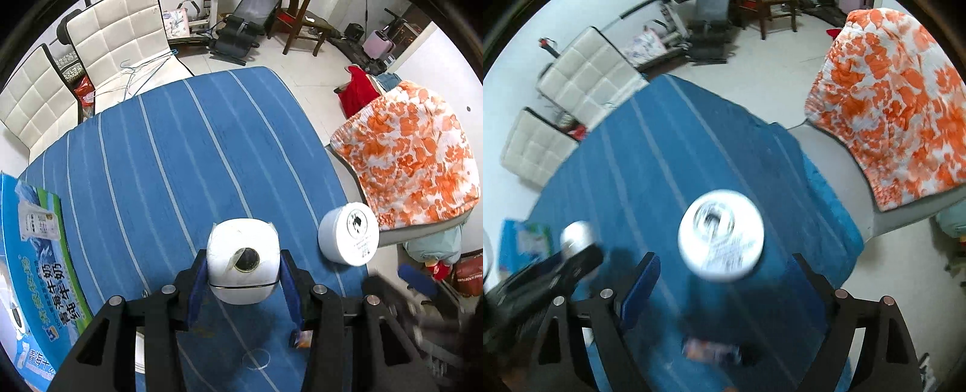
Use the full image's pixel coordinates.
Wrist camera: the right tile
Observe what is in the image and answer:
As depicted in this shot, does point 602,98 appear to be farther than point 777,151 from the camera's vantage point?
Yes

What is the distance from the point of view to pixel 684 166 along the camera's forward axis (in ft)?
0.633

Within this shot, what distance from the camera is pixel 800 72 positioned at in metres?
0.965

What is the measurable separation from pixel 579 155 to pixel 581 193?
0.077 m

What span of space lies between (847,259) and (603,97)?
117.1 centimetres

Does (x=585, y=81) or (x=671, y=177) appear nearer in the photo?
(x=671, y=177)

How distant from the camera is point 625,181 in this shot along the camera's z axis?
0.209 m

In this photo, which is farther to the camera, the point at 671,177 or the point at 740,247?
the point at 671,177

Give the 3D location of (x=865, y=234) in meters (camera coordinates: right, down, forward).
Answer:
(0.380, 0.080, 0.382)

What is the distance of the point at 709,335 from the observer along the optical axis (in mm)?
156

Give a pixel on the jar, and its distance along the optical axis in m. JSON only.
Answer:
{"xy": [721, 235], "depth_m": 0.134}

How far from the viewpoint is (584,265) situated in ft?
0.358

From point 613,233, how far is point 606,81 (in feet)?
2.896

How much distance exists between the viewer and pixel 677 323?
16.5 centimetres

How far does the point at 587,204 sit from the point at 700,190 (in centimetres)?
18.1

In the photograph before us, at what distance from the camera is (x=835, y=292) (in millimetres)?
66

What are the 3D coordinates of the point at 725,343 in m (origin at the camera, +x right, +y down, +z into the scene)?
(0.003, 0.141, 0.151)

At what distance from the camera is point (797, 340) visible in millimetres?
137
